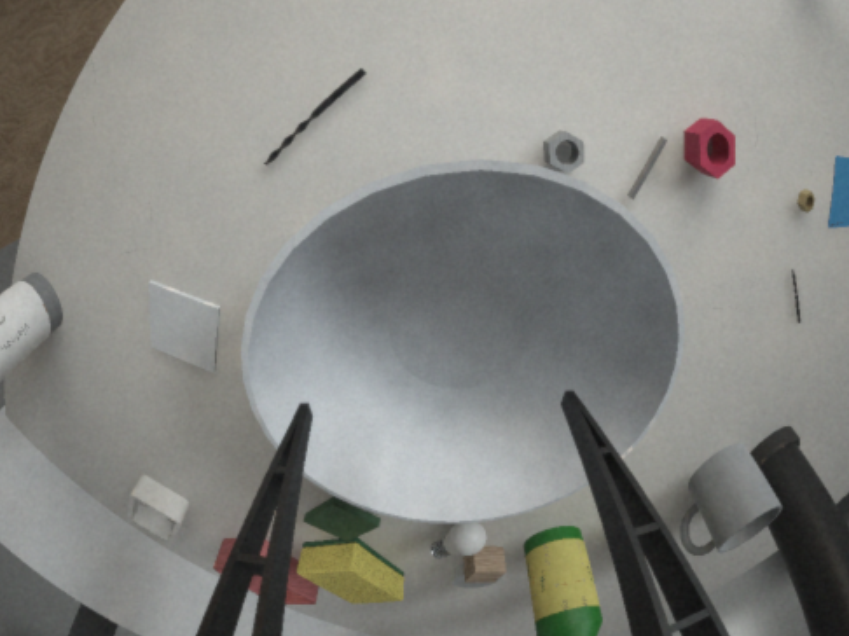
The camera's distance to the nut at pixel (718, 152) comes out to 5.1 in.
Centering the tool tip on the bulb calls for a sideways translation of 1.3 in to the right.
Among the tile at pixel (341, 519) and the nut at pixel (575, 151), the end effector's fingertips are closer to the nut.
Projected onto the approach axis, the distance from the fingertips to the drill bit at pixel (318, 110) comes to 3.1 in.
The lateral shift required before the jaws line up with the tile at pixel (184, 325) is 5.6 in to the left.
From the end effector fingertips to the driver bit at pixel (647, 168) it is 5.6 in.
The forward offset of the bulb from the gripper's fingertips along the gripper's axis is 1.3 in.
